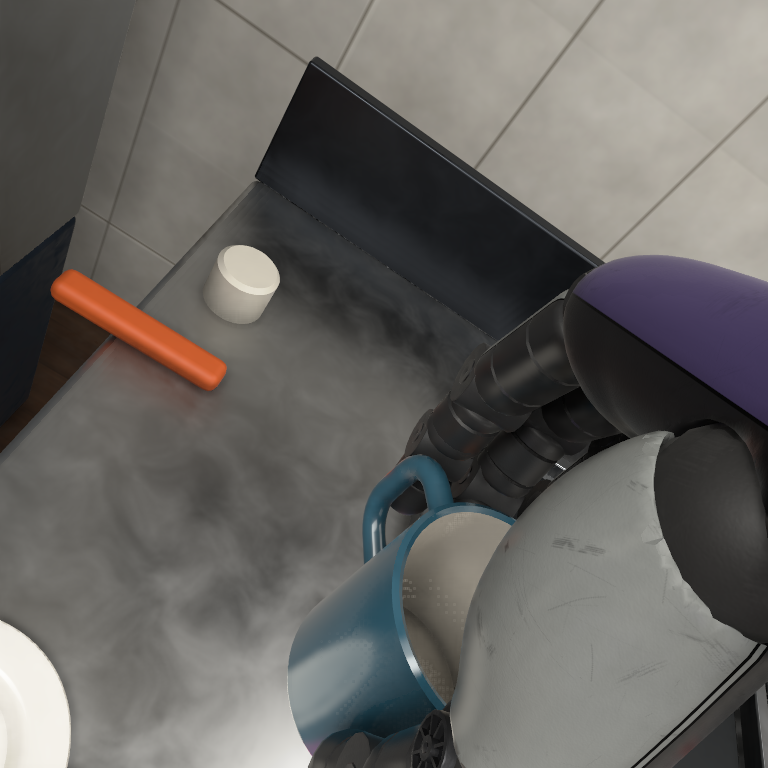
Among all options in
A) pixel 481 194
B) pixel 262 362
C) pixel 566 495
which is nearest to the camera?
pixel 566 495

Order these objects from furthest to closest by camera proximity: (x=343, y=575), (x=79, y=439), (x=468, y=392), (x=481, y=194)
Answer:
(x=481, y=194)
(x=343, y=575)
(x=79, y=439)
(x=468, y=392)

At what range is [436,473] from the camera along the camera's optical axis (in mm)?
289

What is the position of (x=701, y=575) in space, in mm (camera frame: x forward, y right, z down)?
(116, 52, 31)

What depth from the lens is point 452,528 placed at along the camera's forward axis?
0.281m

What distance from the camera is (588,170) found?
1247 millimetres

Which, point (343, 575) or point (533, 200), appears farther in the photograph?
point (533, 200)

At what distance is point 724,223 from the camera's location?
124.1 centimetres

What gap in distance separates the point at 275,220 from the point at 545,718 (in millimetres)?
839

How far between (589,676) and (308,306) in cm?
74.7

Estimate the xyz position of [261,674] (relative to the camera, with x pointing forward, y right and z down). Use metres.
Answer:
(0.573, -0.099, 0.235)

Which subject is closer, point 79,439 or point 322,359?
point 79,439

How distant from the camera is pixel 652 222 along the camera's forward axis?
127.6cm

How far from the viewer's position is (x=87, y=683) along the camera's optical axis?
0.508 meters

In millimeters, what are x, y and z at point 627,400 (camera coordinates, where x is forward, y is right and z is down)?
(161, 55, 4)

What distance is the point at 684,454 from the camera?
0.406 feet

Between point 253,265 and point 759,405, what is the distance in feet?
2.246

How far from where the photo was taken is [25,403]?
1604 mm

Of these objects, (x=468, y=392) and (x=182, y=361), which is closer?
(x=468, y=392)

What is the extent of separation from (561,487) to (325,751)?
0.150m

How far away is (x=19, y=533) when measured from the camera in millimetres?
543

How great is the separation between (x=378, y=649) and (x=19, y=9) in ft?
2.476

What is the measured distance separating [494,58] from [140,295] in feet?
3.379
